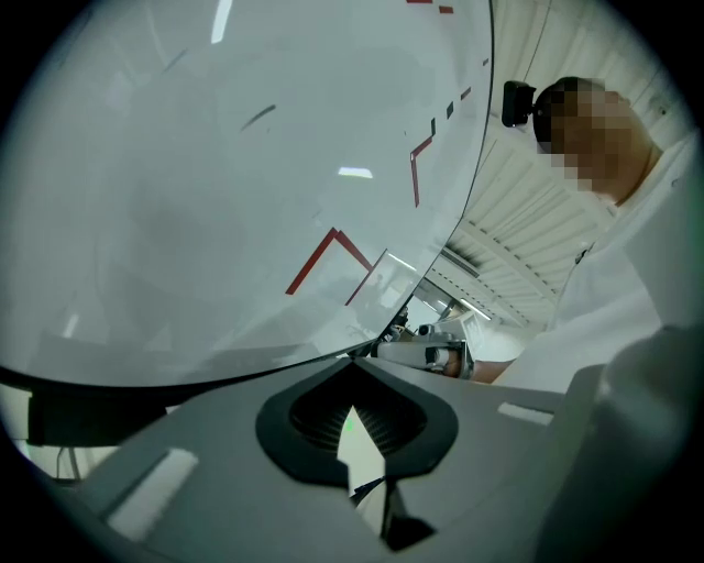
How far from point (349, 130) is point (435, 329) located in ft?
0.937

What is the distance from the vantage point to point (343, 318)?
31.5 cm

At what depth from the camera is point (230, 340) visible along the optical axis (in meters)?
0.129

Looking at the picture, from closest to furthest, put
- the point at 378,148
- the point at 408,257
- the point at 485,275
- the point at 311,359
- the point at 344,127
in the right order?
the point at 344,127 → the point at 378,148 → the point at 311,359 → the point at 408,257 → the point at 485,275

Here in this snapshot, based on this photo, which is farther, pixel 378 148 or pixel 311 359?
pixel 311 359

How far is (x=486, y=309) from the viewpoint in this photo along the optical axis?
4.034 m

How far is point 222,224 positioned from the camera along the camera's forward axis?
81mm

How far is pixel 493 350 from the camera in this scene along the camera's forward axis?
3.746m

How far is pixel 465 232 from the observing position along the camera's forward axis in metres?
2.271

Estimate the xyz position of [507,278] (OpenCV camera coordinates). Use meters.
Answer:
(2.912, 0.017, 2.471)

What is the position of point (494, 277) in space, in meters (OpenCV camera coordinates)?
(2.844, -0.005, 2.763)

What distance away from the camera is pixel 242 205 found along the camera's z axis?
0.084 metres

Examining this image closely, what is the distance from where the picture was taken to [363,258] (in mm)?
239

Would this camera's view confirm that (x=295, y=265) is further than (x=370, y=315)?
No

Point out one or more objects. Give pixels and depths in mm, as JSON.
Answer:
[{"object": "board", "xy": [219, 166], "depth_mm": 62}]

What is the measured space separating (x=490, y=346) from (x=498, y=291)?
6.587 feet

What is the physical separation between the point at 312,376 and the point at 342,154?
0.155m

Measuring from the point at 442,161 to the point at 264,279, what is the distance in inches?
13.91
